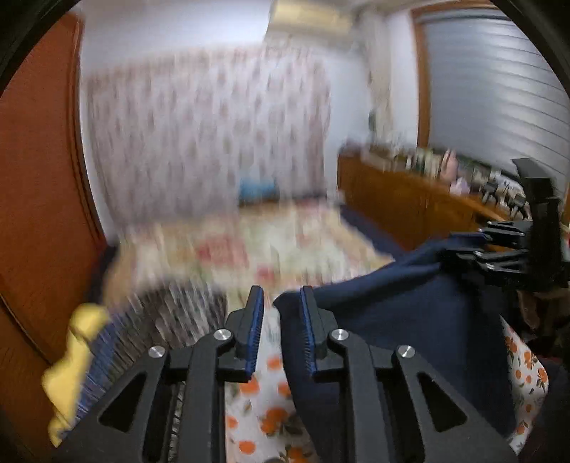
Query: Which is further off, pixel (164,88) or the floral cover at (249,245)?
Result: pixel (164,88)
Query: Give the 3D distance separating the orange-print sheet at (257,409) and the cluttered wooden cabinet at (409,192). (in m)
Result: 1.600 m
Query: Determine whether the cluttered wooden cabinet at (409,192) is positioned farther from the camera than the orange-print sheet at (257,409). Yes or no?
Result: yes
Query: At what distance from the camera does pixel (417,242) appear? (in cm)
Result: 140.3 cm
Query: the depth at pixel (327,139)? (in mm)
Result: 1989 mm
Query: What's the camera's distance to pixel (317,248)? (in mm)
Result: 1007 mm
